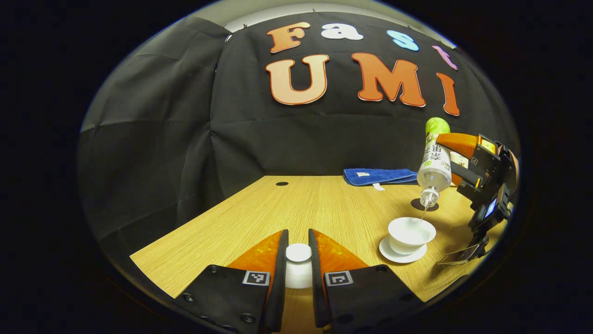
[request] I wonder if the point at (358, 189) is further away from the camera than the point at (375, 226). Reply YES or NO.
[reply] YES
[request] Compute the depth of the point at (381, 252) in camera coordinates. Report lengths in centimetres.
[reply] 18.4 cm
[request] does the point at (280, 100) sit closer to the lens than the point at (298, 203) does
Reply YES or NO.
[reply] NO
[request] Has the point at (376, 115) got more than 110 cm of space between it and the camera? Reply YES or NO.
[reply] NO
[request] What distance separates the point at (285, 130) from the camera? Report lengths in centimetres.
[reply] 67.9 cm
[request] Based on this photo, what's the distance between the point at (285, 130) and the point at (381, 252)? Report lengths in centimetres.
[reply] 65.1 cm
